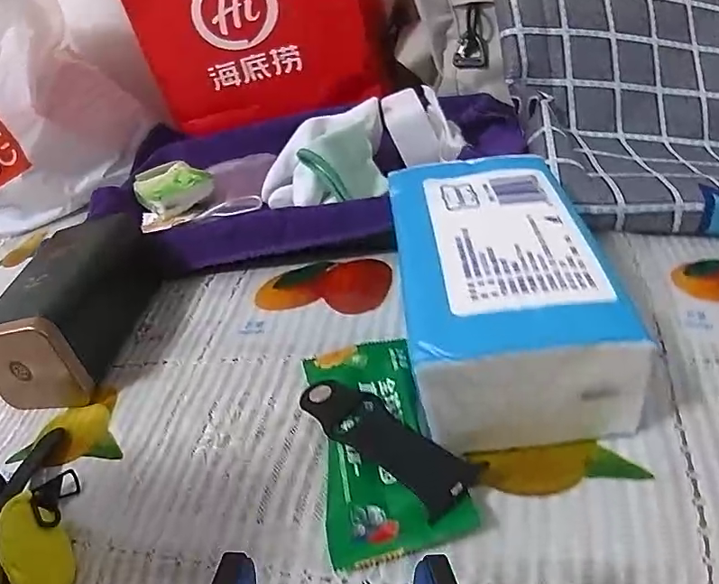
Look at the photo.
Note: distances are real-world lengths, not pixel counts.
What's the distance between the spot at (630, 184) and the spot at (142, 412)?
0.321 m.

What's the distance between the spot at (364, 233) and the spot at (115, 449)?
0.189 m.

What's the distance between the spot at (179, 222) and the spot at (479, 140)?
0.241 m.

Find the distance between the spot at (479, 140) and the camera.
0.405 m.

Depth-wise, which is further back, the spot at (611, 20) or the spot at (115, 449)?
The spot at (611, 20).

Which object lies further away from the lens, the spot at (179, 222) or the spot at (142, 412)?
The spot at (179, 222).

I'd like the distance from the camera to the spot at (364, 233).
0.338 m.

